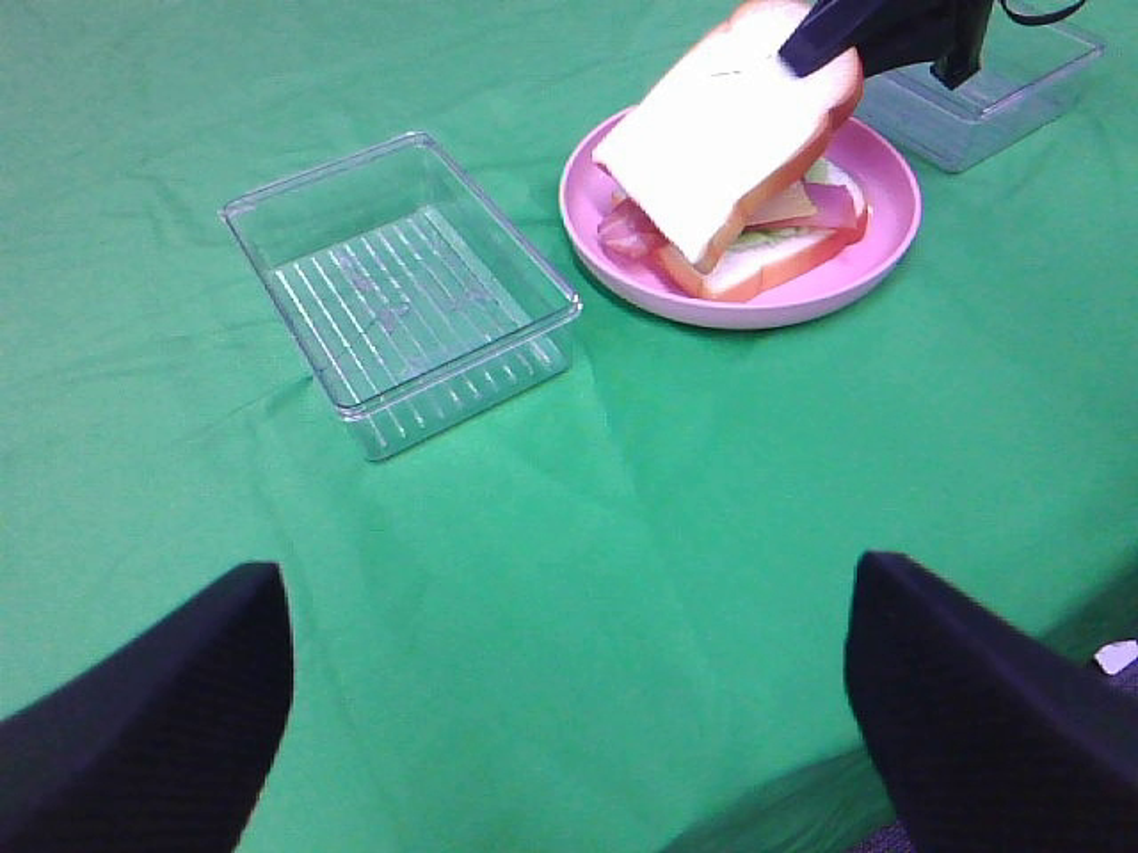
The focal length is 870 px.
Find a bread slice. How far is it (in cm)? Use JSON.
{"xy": [729, 128], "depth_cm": 45.6}
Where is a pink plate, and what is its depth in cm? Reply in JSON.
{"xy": [843, 279], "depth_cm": 50.3}
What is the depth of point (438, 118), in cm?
64.5
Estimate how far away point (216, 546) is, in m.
0.416
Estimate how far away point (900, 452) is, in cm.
43.3
